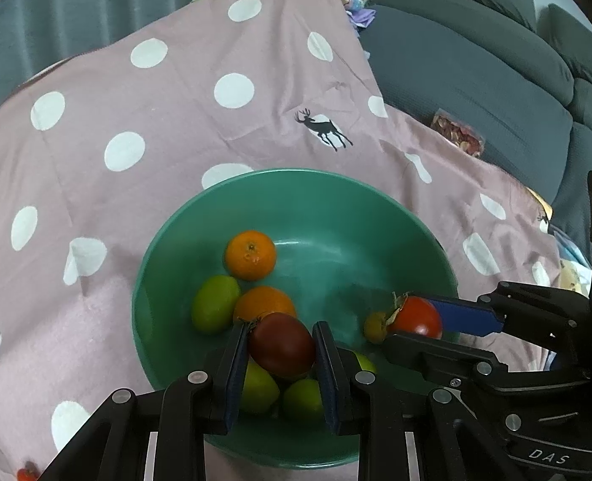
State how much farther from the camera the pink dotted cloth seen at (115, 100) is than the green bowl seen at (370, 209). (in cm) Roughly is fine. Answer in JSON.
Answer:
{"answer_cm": 9}
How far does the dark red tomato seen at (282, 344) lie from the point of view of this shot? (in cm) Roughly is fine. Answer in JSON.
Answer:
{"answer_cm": 10}
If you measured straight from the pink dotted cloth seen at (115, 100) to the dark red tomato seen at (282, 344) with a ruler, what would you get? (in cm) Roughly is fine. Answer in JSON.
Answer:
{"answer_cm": 44}
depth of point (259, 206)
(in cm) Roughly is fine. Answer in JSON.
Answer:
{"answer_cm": 22}
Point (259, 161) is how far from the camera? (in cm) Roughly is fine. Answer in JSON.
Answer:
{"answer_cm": 34}
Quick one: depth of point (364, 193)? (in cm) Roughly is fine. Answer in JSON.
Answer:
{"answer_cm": 20}
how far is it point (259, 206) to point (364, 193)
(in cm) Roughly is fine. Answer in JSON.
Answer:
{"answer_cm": 9}
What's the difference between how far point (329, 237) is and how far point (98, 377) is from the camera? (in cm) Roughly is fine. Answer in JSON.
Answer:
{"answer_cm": 10}
